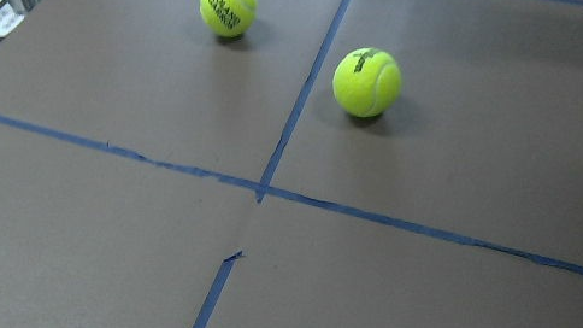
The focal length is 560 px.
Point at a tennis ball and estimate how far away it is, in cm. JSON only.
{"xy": [367, 77], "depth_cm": 55.5}
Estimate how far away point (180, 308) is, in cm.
47.7
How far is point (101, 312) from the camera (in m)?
0.479
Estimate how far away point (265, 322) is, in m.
0.465
